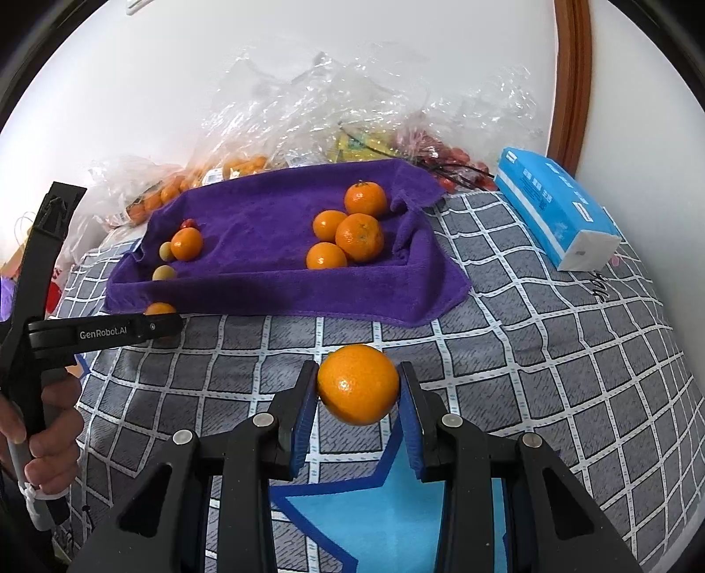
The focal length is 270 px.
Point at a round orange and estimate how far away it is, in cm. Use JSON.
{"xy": [358, 385], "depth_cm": 9.8}
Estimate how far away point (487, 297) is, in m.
0.20
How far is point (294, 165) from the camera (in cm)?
34.7
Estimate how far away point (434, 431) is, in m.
0.07
